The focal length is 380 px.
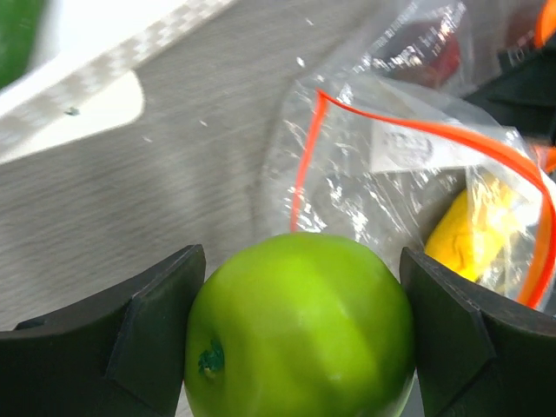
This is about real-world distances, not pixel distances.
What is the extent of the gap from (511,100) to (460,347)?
228mm

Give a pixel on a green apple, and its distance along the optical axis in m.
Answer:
(298,325), 0.095 m

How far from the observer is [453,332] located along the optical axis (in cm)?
9.4

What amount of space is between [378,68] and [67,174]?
21.3 cm

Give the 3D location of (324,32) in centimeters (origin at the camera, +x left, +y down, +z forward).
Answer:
(-3.3, -12.5, 26.4)

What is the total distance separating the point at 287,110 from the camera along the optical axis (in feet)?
0.844

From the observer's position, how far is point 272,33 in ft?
0.826

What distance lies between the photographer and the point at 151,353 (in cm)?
10.3

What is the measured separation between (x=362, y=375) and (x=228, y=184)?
0.170 m

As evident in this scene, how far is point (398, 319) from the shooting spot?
4.23 inches

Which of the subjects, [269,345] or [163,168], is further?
[163,168]

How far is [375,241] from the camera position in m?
0.284

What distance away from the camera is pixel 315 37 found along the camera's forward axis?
262mm

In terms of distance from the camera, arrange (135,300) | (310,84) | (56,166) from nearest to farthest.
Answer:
(135,300)
(56,166)
(310,84)

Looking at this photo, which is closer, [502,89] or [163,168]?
[163,168]

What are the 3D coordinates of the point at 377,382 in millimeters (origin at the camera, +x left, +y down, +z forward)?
(-26, 46, 97)

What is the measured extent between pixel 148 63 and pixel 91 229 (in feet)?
0.334

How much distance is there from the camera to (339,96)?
10.50 inches
